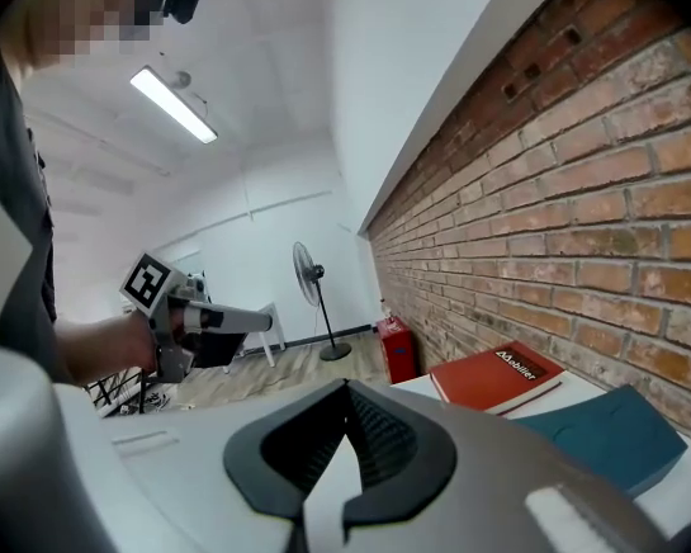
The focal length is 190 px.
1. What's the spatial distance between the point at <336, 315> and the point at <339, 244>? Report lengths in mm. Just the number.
1050
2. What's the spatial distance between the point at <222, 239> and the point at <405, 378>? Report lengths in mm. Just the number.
3074
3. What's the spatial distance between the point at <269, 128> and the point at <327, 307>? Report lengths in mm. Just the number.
2792
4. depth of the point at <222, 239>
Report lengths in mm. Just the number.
2689
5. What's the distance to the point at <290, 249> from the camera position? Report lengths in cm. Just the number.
272.3
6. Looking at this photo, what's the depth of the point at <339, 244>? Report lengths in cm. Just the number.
273.8
